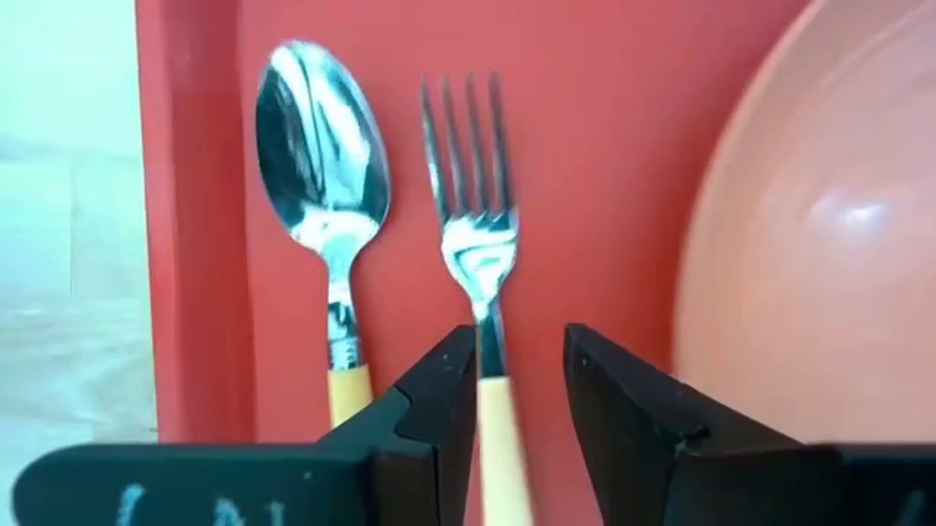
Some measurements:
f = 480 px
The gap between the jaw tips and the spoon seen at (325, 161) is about 9.4 cm.
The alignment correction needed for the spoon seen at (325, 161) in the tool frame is 5.9 cm left and 3.5 cm up.
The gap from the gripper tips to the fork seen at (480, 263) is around 5.9 cm.
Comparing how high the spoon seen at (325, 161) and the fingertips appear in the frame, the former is higher.
